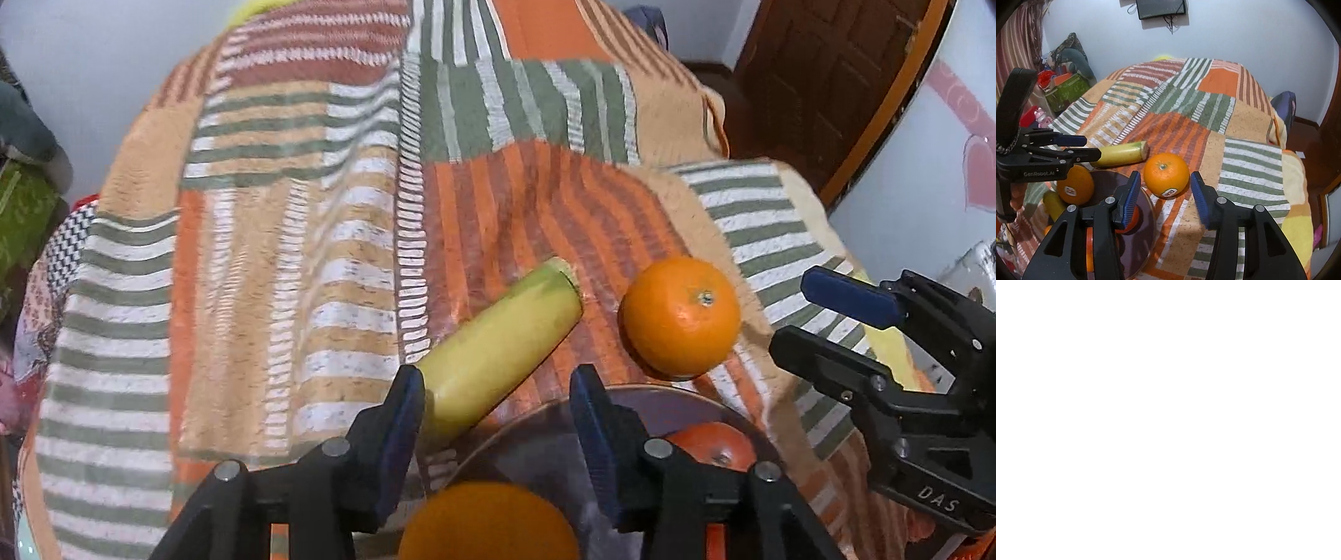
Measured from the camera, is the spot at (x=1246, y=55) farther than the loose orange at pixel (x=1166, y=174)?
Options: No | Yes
Yes
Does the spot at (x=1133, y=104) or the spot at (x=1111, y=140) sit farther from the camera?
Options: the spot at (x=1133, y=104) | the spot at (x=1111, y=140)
the spot at (x=1133, y=104)
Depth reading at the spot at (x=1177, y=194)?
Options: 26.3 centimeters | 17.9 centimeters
17.9 centimeters
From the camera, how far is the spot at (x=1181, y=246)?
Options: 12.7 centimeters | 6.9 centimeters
12.7 centimeters
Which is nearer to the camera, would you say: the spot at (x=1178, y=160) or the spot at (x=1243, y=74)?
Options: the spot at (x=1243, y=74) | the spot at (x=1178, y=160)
the spot at (x=1178, y=160)
